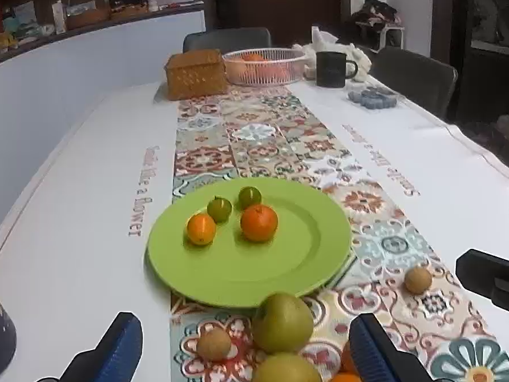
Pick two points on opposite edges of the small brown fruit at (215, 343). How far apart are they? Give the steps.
Actual size ≈ 2.8 cm
Endpoints: (202, 357), (227, 332)
Apparent size = sqrt((227 - 202)^2 + (357 - 332)^2) = 35 px
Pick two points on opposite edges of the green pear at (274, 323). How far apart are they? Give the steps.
Actual size ≈ 4.8 cm
Endpoints: (251, 326), (313, 319)
Apparent size = sqrt((313 - 251)^2 + (326 - 319)^2) = 62 px
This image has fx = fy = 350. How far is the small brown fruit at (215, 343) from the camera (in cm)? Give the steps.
Distance from the camera = focal length * actual size / apparent size = 350 * 2.8 / 35 = 28.0 cm
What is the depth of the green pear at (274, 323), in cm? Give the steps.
Distance from the camera = focal length * actual size / apparent size = 350 * 4.8 / 62 = 27.1 cm
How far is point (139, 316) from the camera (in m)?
0.319
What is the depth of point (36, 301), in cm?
33.9
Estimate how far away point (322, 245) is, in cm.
36.0
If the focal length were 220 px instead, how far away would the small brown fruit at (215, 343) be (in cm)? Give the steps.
Distance from the camera = focal length * actual size / apparent size = 220 * 2.8 / 35 = 17.6 cm
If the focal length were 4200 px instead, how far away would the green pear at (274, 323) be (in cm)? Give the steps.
Distance from the camera = focal length * actual size / apparent size = 4200 * 4.8 / 62 = 325.2 cm
